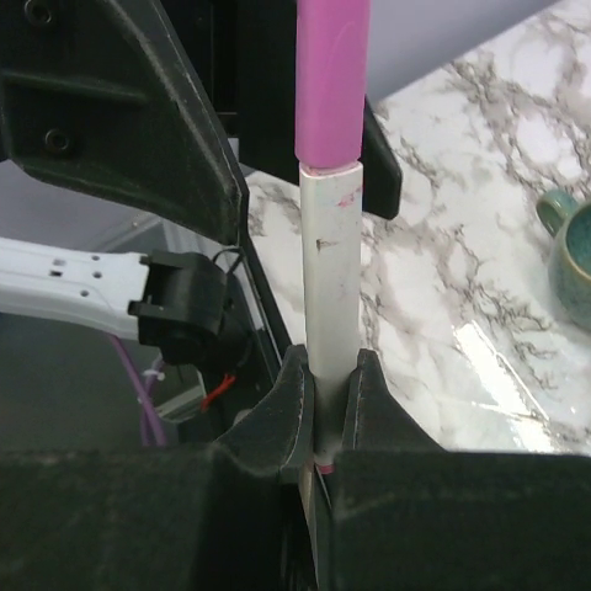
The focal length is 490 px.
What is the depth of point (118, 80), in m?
0.11
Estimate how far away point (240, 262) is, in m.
0.59
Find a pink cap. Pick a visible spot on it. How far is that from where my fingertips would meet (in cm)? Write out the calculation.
Where the fingertips would meet: at (339, 362), depth ≈ 14.9 cm
Pink cap: at (333, 25), depth ≈ 7.4 cm
Forward = object depth - fingertip depth = 7.4 - 14.9 = -7.5 cm
Right of the fingertips ≈ 0.2 cm
Down from the fingertips ≈ -6.2 cm
Distance = √(forward² + right² + down²) = √((-7.5)² + 0.2² + (-6.2)²) = 9.7 cm
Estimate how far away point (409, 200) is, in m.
0.56
